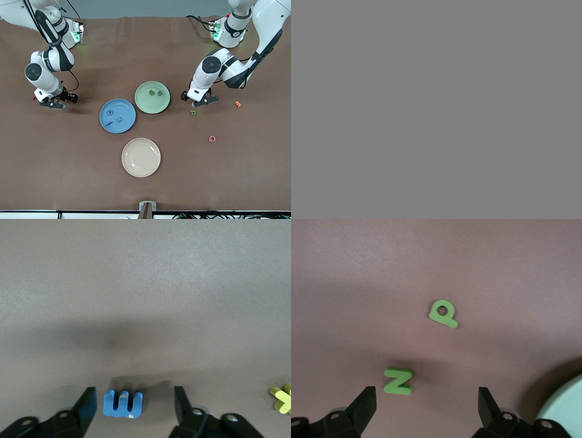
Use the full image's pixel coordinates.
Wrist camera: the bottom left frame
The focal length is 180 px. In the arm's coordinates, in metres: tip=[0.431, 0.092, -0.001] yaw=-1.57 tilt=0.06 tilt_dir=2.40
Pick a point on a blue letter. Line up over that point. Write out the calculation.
Blue letter: at (122, 404)
Going straight down, the gripper lands at: (135, 392)
Gap right in the image: about -0.011 m
Gap up in the image: about -0.009 m
Image right, in the arm's axes = (cos(yaw), sin(yaw)) = (cos(-1.57), sin(-1.57)) = (0.001, -1.000)
Image up, in the arm's axes = (-sin(yaw), cos(yaw)) = (1.000, 0.001)
Move = gap right * image right + gap up * image up = -0.011 * (0.001, -1.000) + (-0.009) * (1.000, 0.001) = (-0.009, 0.011) m
Target = tip + move = (0.431, 0.092) + (-0.009, 0.011) = (0.422, 0.103) m
Distance to move = sqrt((-0.009)^2 + 0.011^2) = 0.014 m
Lined up before moving (within 0.02 m)? 0.014 < 0.02, so yes
